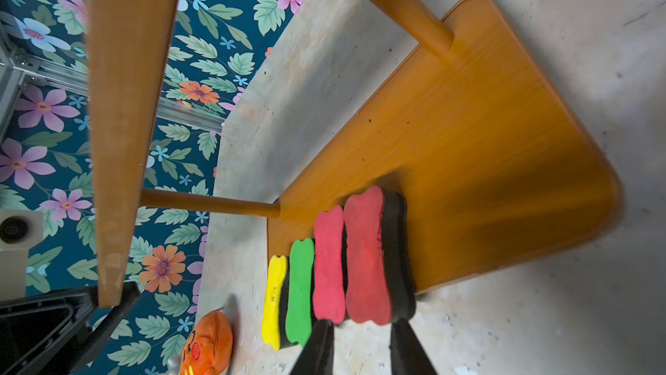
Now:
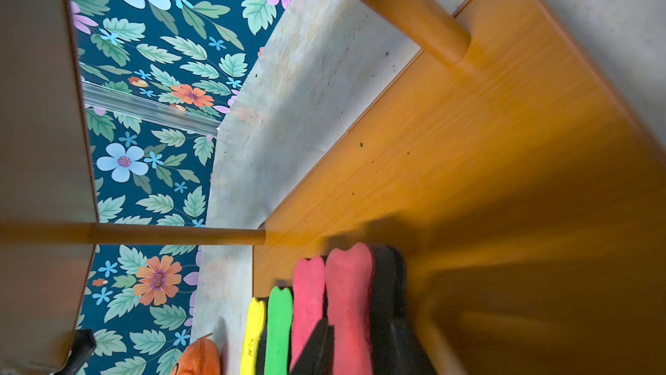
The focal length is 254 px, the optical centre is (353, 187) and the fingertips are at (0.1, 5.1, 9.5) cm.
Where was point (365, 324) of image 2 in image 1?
[378, 239]
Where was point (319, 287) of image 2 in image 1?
[338, 227]
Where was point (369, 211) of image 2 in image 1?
[377, 170]
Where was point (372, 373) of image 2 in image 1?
[384, 270]
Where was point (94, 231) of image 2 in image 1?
[143, 195]
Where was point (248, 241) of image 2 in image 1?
[264, 212]
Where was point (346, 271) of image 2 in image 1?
[361, 208]
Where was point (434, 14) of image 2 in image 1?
[428, 18]
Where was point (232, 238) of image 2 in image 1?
[252, 210]
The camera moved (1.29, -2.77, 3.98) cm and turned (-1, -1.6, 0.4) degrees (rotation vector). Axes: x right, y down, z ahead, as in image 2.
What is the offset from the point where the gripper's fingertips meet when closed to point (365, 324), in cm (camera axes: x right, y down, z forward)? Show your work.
In image 1: (378, 239)
Lens distortion: small
Without the rotation = (378, 239) rotated by (1, 1.6, -0.4) degrees = (385, 234)
Disparity in y = 234 − 324 = -90 px
Pixels from centre = 234 − 187 = 47 px
Depth = (focal length × move down − pixels from centre × move ahead) ÷ disparity = (254 × (-2.77) − 47 × 3.98) ÷ (-90) = (-703.58 − 187.06) ÷ (-90) = -890.64 ÷ (-90) = 9.9 cm
Right of the camera ≈ 0.5 cm
Down from the camera ≈ 5.0 cm
Offset = (right, down, depth) − fingertips = (0.5, 5.0, 9.9) − (0.1, 5.1, 9.5) = (0.4, -0.1, 0.4) cm
Would closing now pinch that exact spot? yes
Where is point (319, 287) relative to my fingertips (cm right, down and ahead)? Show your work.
In image 1: (338, 227)
Lens distortion: small
Without the rotation = (338, 227) rotated by (1, 1.6, -0.4) degrees = (345, 223)
Disparity in y = 223 − 287 = -64 px
Pixels from centre = 223 − 187 = 36 px
Depth = (focal length × move down − pixels from centre × move ahead) ÷ disparity = (254 × (-2.77) − 36 × 3.98) ÷ (-64) = (-703.58 − 143.28) ÷ (-64) = -846.86 ÷ (-64) = 13.2 cm
Right of the camera ≈ -1.8 cm
Down from the camera ≈ 4.9 cm
Offset = (right, down, depth) − fingertips = (-1.8, 4.9, 13.2) − (0.1, 5.1, 9.5) = (-1.9, -0.2, 3.7) cm
Would closing now pinch that exact spot? no
